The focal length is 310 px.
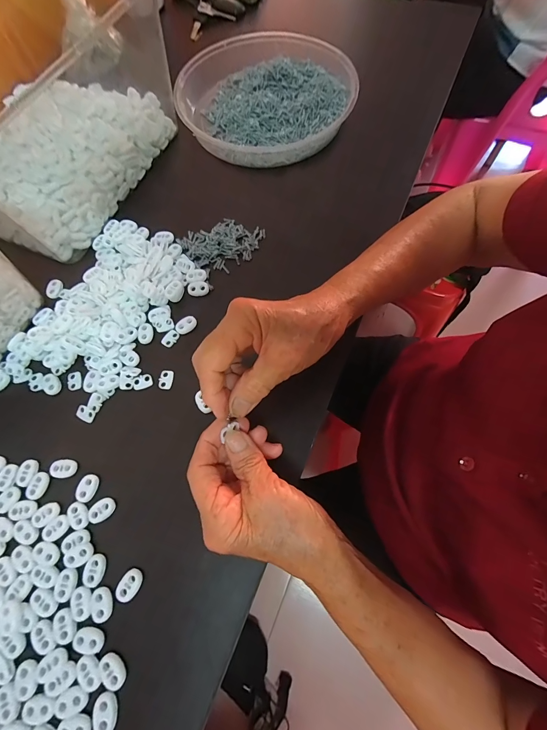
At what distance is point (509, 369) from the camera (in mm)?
241

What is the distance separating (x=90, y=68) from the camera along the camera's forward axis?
0.476 meters

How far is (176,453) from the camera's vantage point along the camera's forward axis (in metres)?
0.286

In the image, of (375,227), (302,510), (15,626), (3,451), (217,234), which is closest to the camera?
(302,510)

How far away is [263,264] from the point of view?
35.7cm

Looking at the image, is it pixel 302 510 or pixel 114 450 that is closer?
pixel 302 510

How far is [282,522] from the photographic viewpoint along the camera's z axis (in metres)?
0.193

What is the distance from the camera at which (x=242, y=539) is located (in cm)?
19.0

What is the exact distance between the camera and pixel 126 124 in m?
0.377

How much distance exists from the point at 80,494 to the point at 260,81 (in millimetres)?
568

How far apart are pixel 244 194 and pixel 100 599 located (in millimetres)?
434

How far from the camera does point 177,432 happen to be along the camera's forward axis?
29.3 cm

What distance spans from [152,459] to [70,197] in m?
0.312

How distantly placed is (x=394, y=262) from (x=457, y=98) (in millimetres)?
941

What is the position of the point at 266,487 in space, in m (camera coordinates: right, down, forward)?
(-0.005, 0.080, 0.203)

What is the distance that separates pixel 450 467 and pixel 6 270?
0.441m

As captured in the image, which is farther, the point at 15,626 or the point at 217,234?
the point at 217,234

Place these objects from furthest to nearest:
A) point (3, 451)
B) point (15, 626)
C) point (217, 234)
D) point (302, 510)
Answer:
point (217, 234) → point (3, 451) → point (15, 626) → point (302, 510)

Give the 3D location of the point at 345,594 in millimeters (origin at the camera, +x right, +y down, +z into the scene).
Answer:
(46, 146, 199)

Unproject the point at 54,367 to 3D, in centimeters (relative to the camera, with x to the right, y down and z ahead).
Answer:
(-22.0, 0.2, 31.2)

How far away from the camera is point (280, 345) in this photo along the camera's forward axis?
0.679ft

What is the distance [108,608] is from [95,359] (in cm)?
21.2

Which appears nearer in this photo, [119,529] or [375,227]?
[119,529]
